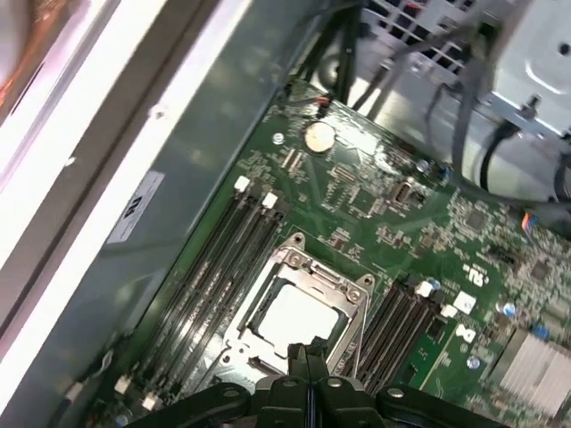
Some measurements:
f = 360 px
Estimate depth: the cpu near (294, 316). 233 mm.
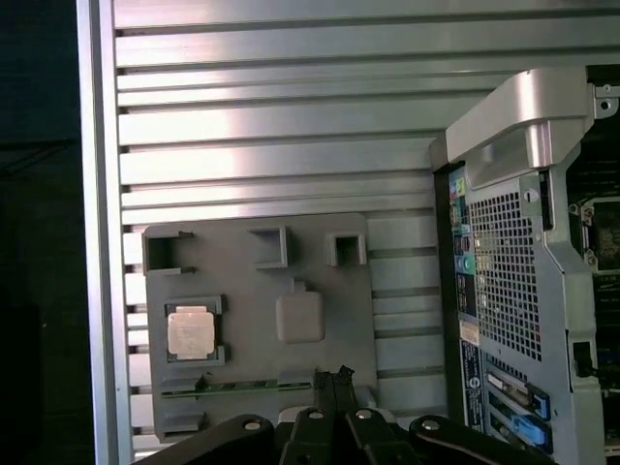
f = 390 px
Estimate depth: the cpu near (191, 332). 355 mm.
